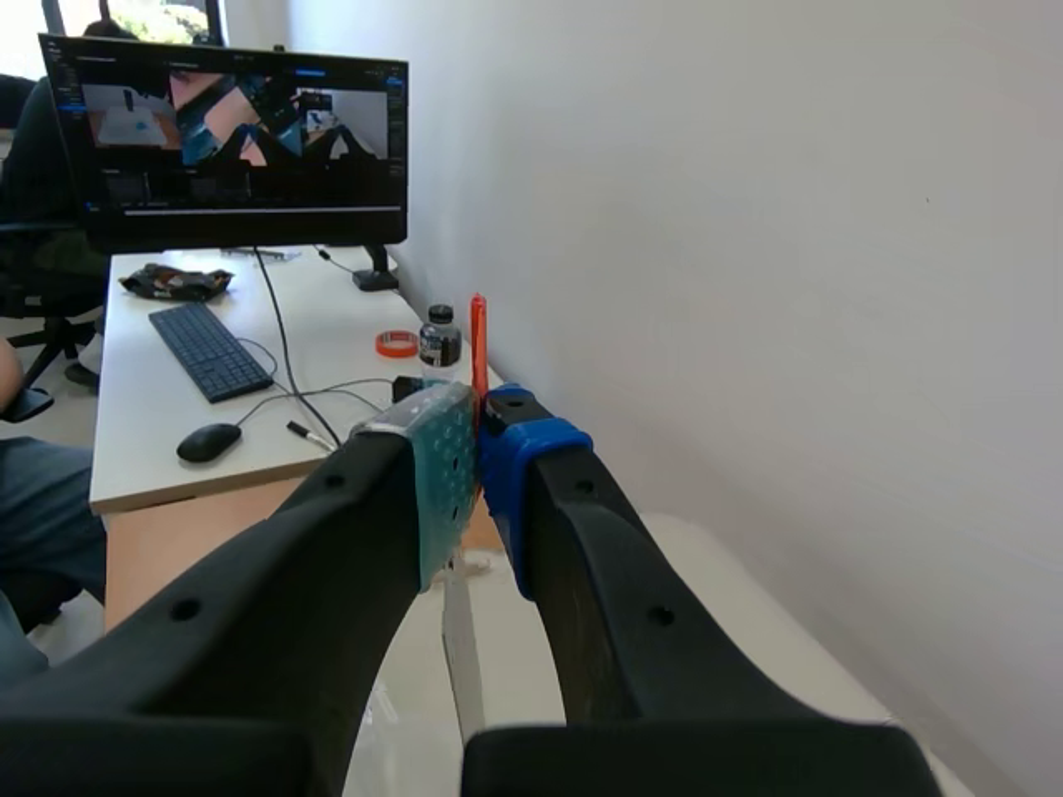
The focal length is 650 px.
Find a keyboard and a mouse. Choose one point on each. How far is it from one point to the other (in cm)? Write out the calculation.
Keyboard: pixel (208, 347), depth ~ 127.4 cm
Mouse: pixel (211, 442), depth ~ 100.7 cm
Difference in the image plane ~ 22.0 cm
Depth difference = 127.4 - 100.7 = 26.7 cm
Distance = sqrt(difference in the image plane**2 + depth difference**2) = sqrt(22.0**2 + 26.7**2) = 34.6 cm
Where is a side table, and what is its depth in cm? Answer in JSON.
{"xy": [151, 465], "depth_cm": 97.3}
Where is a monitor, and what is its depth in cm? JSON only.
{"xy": [235, 141], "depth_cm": 122.5}
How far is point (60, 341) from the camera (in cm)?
241.3
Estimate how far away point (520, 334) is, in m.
1.258
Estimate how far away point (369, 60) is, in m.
1.250
